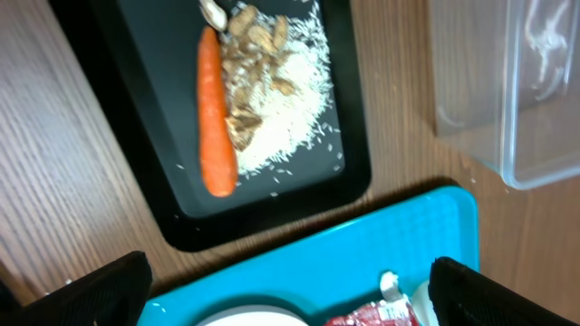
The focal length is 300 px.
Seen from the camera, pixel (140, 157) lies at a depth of 23.7 centimeters.
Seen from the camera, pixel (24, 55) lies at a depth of 21.2 centimeters.
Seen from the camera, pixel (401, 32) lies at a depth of 26.6 centimeters.
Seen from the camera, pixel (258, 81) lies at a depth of 23.3 centimeters.
